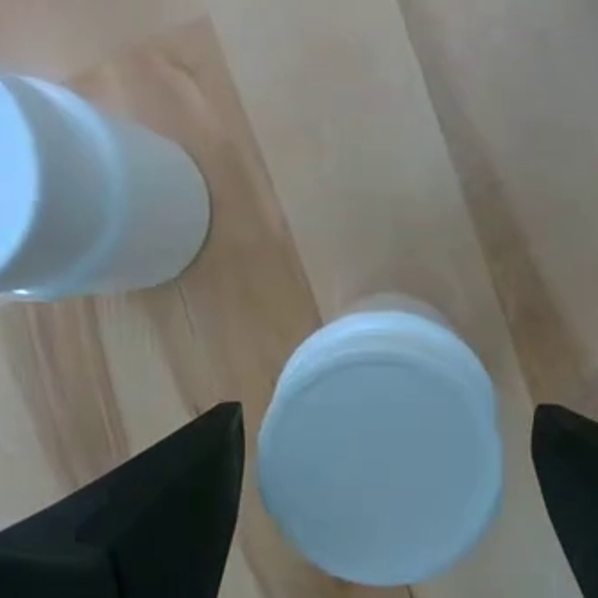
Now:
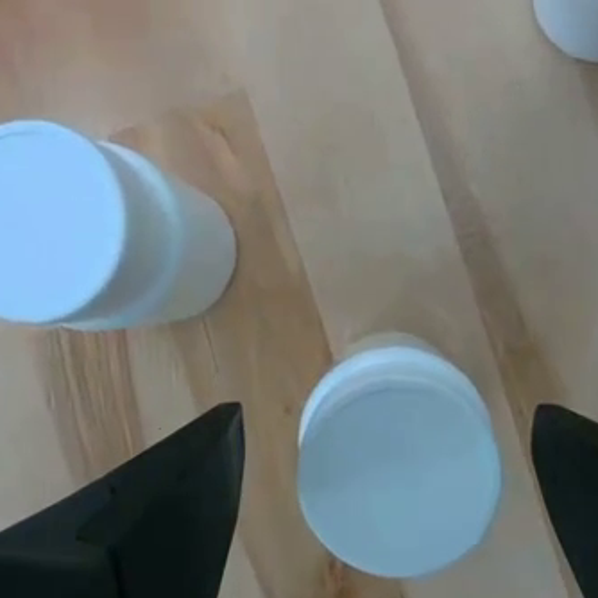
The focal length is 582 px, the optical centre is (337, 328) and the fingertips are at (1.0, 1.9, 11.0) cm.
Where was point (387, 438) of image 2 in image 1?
[363, 422]
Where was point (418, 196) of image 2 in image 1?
[414, 135]
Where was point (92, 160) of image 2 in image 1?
out of view
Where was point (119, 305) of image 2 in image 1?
[53, 269]
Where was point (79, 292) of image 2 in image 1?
out of view
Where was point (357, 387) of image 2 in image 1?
[330, 359]
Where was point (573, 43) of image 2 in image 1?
out of view
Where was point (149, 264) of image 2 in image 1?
[83, 219]
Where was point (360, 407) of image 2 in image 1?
[335, 381]
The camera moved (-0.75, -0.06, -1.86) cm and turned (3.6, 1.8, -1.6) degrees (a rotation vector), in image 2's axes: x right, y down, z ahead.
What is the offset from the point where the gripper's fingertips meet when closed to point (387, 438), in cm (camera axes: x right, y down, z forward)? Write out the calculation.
In image 1: (363, 422)
Lens distortion: small
With the camera's turn undone = (363, 422) rotated by (-3.6, -1.8, 1.6) degrees = (342, 460)
Parallax in x = 342 − 387 = -45 px
Pixels from centre = 342 − 337 = 5 px
Depth = (focal length × move right − pixels from centre × move ahead) / parallax = (582 × (-0.75) − 5 × (-1.86)) / (-45) = (-436.5 − (-9.3)) / (-45) = -427.2 / (-45) = 9.5 cm
Right of the camera = (x − centre x) × depth / focal length = (387 − 337) × 9.5 / 582 = 0.8 cm
Down from the camera = (y − centre y) × depth / focal length = (438 − 328) × 9.5 / 582 = 1.8 cm
From the fingertips = (right, down, depth) − fingertips = (0.8, 1.8, 9.5) − (1.0, 1.9, 11.0) = (-0.2, -0.1, -1.5) cm
Is that point where the fingertips would close? yes
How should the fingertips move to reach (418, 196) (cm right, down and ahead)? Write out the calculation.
In image 1: (414, 135)
Lens distortion: small
With the camera's turn undone = (414, 135) rotated by (-3.6, -1.8, 1.6) degrees = (399, 177)
Parallax in x = 399 − 418 = -19 px
Pixels from centre = 399 − 337 = 62 px
Depth = (focal length × move right − pixels from centre × move ahead) / parallax = (582 × (-0.75) − 62 × (-1.86)) / (-19) = (-436.5 − (-115.32)) / (-19) = -321.18 / (-19) = 16.9 cm
Right of the camera = (x − centre x) × depth / focal length = (418 − 337) × 16.9 / 582 = 2.4 cm
Down from the camera = (y − centre y) × depth / focal length = (196 − 328) × 16.9 / 582 = -3.8 cm
From the fingertips = (right, down, depth) − fingertips = (2.4, -3.8, 16.9) − (1.0, 1.9, 11.0) = (1.4, -5.7, 5.9) cm
Is that point where the fingertips would close? no
